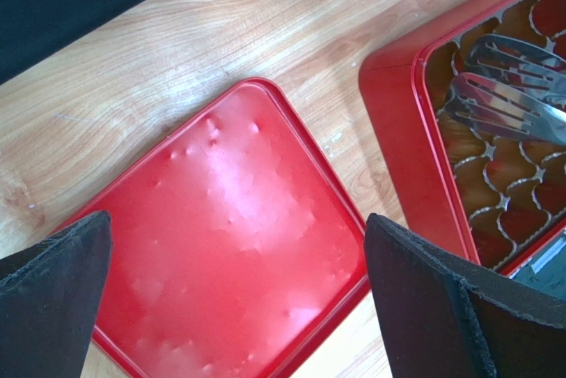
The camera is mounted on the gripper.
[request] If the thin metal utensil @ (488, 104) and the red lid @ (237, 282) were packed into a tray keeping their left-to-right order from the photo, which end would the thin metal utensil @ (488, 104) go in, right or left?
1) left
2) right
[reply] 2) right
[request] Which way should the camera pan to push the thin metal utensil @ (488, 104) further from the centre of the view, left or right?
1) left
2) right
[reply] 1) left
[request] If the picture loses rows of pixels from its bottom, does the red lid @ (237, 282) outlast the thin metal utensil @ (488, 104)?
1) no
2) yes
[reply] 1) no
